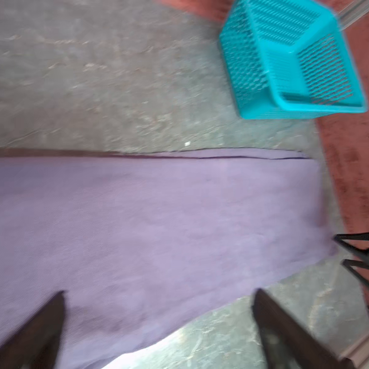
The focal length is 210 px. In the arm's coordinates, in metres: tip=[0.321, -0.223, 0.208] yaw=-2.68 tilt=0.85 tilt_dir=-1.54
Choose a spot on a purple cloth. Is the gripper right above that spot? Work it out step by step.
Purple cloth: pixel (90, 223)
Spot straight below the gripper: (91, 269)
Offset right in the picture ≈ -0.005 m
Offset up in the picture ≈ 0.053 m
Picture right, in the arm's axes = (cos(yaw), sin(yaw)) = (cos(-2.68), sin(-2.68)) = (-0.895, -0.445)
Picture up, in the arm's axes = (-sin(yaw), cos(yaw)) = (0.445, -0.895)
Move = offset right × picture right + offset up × picture up = -0.005 × (-0.895, -0.445) + 0.053 × (0.445, -0.895) = (0.028, -0.045) m
New position = tip + move = (0.321, -0.223) + (0.028, -0.045) = (0.349, -0.268) m
Length of the move = √(0.028² + (-0.045)²) = 0.053 m
Lined up (within 0.02 m)? 0.053 ≥ 0.02, so no
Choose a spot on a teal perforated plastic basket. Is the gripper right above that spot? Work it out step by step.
Teal perforated plastic basket: pixel (250, 63)
Spot straight below the gripper: (91, 269)
Offset right in the picture ≈ 0.247 m
Offset up in the picture ≈ 0.332 m
Picture right, in the arm's axes = (cos(yaw), sin(yaw)) = (cos(-2.68), sin(-2.68)) = (-0.895, -0.445)
Picture up, in the arm's axes = (-sin(yaw), cos(yaw)) = (0.445, -0.895)
Move = offset right × picture right + offset up × picture up = 0.247 × (-0.895, -0.445) + 0.332 × (0.445, -0.895) = (-0.073, -0.407) m
New position = tip + move = (0.321, -0.223) + (-0.073, -0.407) = (0.248, -0.630) m
Length of the move = √((-0.073)² + (-0.407)²) = 0.413 m
Lined up (within 0.02 m)? 0.413 ≥ 0.02, so no
